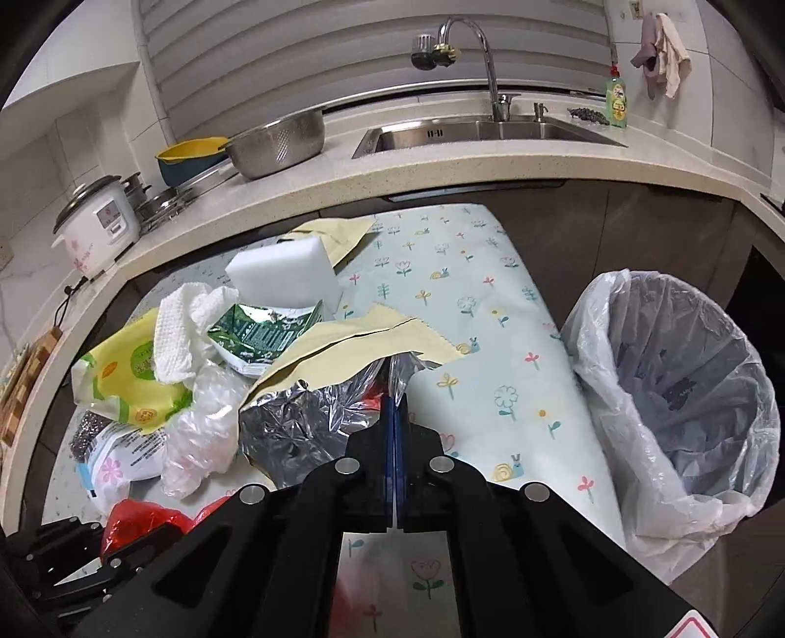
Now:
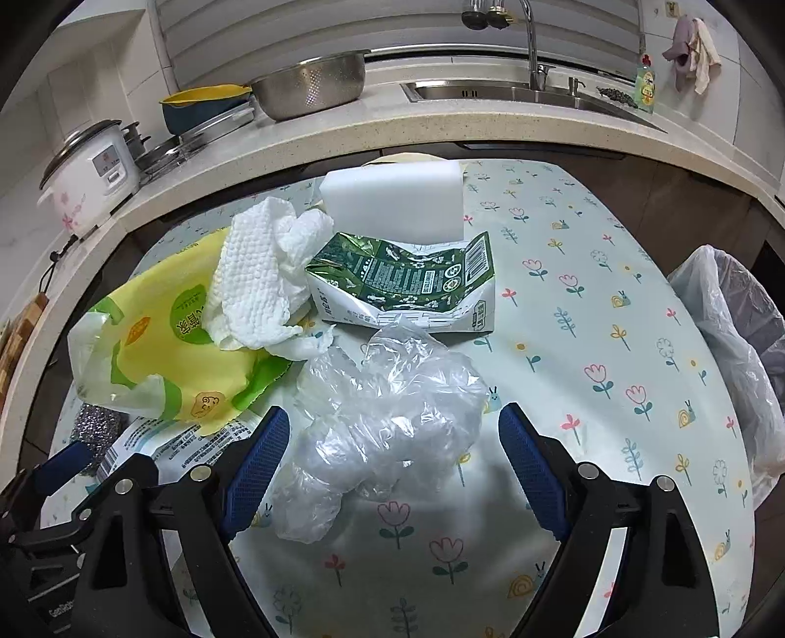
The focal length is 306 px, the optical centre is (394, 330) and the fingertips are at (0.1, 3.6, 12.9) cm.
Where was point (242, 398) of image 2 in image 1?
[171, 414]
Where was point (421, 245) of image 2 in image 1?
[296, 309]
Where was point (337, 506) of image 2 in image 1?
[187, 474]
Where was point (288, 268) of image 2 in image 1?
[198, 332]
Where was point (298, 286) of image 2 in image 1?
[208, 344]
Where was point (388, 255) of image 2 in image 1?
[267, 320]
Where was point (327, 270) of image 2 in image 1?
[218, 334]
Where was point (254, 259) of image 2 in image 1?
[171, 329]
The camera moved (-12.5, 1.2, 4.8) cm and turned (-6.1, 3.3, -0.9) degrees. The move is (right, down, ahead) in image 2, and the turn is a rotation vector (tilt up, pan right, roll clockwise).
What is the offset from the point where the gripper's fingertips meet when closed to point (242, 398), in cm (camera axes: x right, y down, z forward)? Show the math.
Same point in image 1: (171, 414)
Lens distortion: too large to triangulate
Depth ≈ 15.7 cm
Right of the camera ≈ -8.7 cm
Down from the camera ≈ 3.9 cm
Offset = (right, down, depth) − fingertips = (-8.7, 3.9, 15.7) − (0.1, 3.6, 12.9) = (-8.8, 0.3, 2.8) cm
Is that point where the fingertips would close? no
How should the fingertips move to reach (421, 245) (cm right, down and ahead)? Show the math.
Same point in image 1: (296, 309)
Lens distortion: small
With the camera's turn undone = (296, 309) rotated by (6.1, -3.3, 0.9) degrees = (275, 273)
Disparity in x = 275 − 421 = -146 px
Pixels from centre = 275 − 394 = -119 px
Depth = (focal length × move right − pixels from centre × move ahead) / disparity = (306 × (-12.5) − (-119) × 4.8) / (-146) = (-3825 − (-571.2)) / (-146) = -3253.8 / (-146) = 22.3 cm
Right of the camera ≈ 2.0 cm
Down from the camera ≈ -6.4 cm
Offset = (right, down, depth) − fingertips = (2.0, -6.4, 22.3) − (0.1, 3.6, 12.9) = (1.9, -10.0, 9.4) cm
Is that point where the fingertips would close? no
